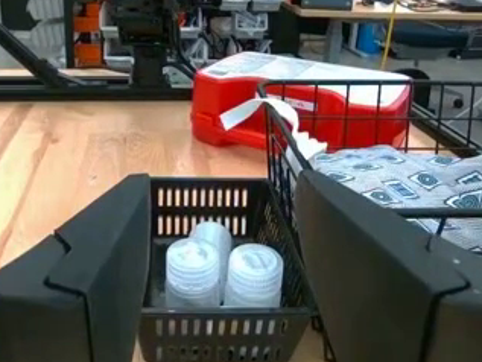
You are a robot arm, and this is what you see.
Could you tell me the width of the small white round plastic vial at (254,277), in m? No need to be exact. Approx. 0.03 meters
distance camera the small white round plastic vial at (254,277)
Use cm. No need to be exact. Approx. 29 centimeters
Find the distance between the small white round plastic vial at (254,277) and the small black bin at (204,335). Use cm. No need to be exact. Approx. 5 centimeters
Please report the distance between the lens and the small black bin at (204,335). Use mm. Approx. 289 millimeters
